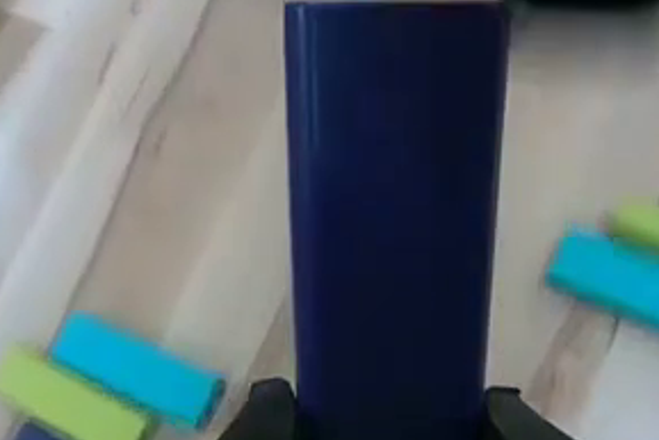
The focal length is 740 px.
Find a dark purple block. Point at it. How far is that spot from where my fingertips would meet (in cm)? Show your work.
Where the fingertips would meet: pixel (396, 419), depth ≈ 11.0 cm
Dark purple block: pixel (388, 263), depth ≈ 8.5 cm
Ahead = object depth - fingertip depth = 8.5 - 11.0 = -2.5 cm
Right of the fingertips ≈ -0.3 cm
Down from the fingertips ≈ -2.2 cm
Distance = √(ahead² + right² + down²) = √((-2.5)² + (-0.3)² + (-2.2)²) = 3.3 cm
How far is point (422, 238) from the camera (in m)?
0.08
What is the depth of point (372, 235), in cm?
8.3
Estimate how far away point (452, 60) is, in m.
0.08
